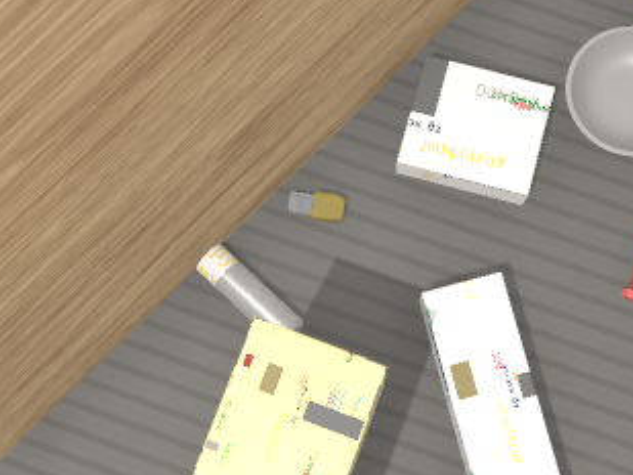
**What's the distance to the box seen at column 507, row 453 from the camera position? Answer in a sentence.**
It's about 58.6 cm away.

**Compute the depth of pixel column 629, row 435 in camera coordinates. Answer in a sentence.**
I'd estimate 62.2 cm.

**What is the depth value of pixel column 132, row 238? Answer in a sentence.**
The depth is 51.7 cm.

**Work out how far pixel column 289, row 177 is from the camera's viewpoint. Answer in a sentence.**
It's roughly 66.2 cm from the lens.

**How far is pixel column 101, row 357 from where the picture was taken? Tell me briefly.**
About 64.0 cm from the camera.

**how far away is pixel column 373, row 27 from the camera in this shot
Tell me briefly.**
56.0 cm.

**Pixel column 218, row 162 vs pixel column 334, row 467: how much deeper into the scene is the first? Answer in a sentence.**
It's 7.1 cm deeper.

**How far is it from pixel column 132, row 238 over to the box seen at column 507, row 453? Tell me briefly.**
Looks like 23.9 cm.

